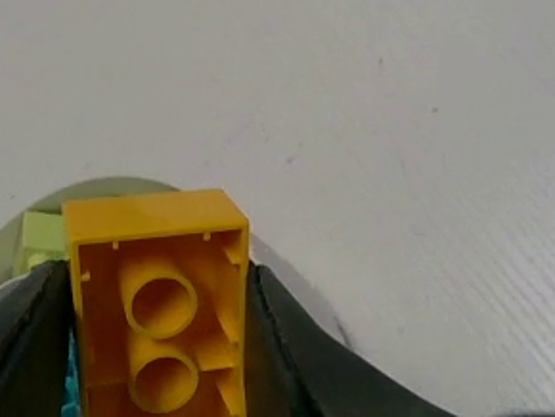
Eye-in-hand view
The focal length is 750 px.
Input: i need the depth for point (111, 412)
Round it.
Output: I'd estimate 5 in.
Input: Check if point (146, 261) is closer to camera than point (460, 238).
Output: Yes
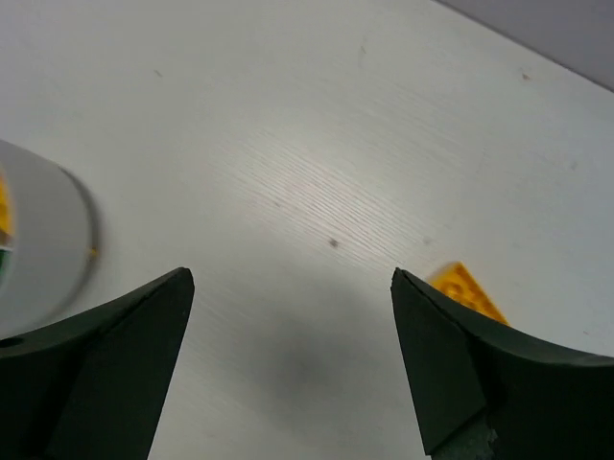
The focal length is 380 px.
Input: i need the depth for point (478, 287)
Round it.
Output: I'd estimate 11 in.
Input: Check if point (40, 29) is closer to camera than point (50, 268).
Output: No
